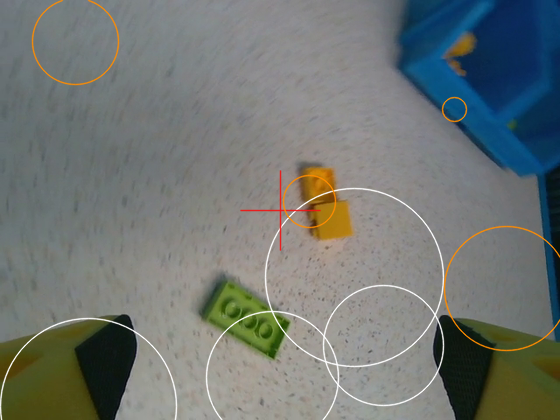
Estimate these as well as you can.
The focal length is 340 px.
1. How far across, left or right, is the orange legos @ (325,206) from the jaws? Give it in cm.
Right: 3.5 cm
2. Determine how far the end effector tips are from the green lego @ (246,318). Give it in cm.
16.4 cm
